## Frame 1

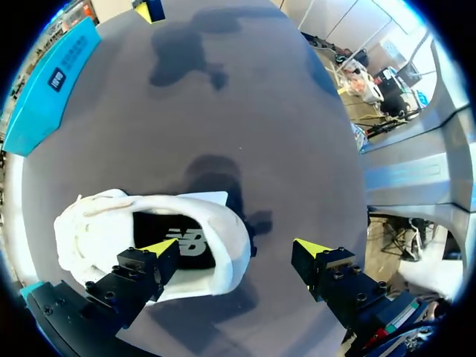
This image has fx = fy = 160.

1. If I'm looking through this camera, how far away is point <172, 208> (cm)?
10.8
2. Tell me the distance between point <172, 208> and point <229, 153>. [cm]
11.9
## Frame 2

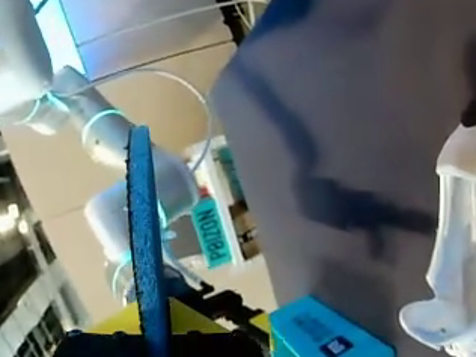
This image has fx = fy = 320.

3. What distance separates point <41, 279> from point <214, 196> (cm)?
608.5
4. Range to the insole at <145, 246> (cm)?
8.3
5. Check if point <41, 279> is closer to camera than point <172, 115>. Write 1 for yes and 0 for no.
0
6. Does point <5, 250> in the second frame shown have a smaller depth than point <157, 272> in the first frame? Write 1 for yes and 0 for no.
0
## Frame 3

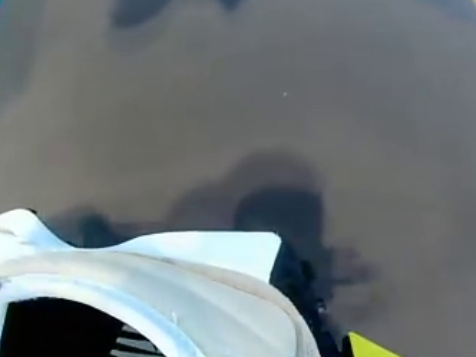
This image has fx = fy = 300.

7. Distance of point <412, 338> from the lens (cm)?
17.9
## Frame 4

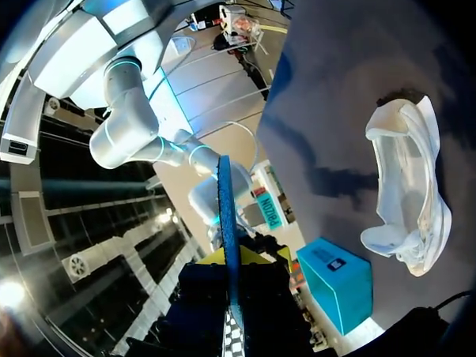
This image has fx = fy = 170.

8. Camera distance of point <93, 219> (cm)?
313.2
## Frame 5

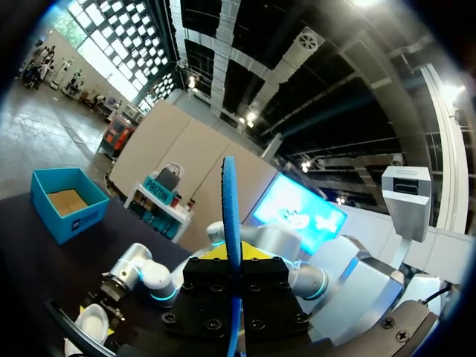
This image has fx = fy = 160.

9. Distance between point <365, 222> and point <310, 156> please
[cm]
444.7
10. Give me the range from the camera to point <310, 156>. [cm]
586.6
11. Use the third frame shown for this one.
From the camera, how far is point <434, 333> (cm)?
17.6
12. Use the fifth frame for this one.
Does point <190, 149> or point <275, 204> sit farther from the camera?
point <190, 149>
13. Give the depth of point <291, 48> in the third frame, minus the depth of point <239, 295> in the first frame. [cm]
4.6
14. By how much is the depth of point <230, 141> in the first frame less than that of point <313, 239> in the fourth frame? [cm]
58.4
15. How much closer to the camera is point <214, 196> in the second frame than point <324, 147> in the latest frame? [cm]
322.4
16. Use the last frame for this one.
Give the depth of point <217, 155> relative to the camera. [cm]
221.8
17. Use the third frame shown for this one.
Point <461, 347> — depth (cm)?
16.9
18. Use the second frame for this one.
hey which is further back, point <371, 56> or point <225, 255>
point <225, 255>
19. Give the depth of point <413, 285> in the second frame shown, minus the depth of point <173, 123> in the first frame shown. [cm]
20.9
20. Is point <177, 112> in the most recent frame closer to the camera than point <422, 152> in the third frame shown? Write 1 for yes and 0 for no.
0
